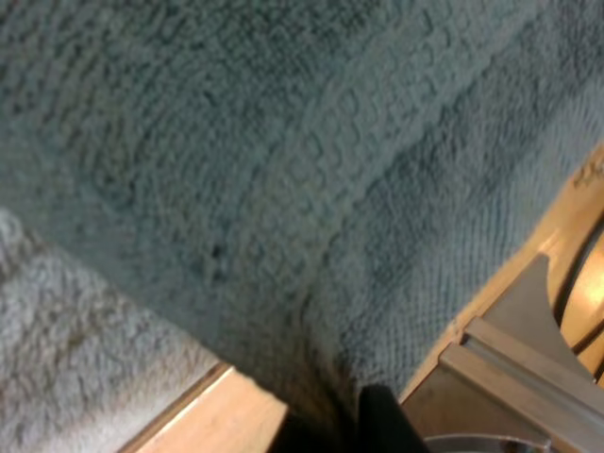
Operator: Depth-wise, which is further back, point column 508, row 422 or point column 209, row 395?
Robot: point column 508, row 422
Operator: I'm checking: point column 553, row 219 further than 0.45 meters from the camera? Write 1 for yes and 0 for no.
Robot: 0
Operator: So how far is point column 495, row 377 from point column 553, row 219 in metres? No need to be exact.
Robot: 0.08 meters
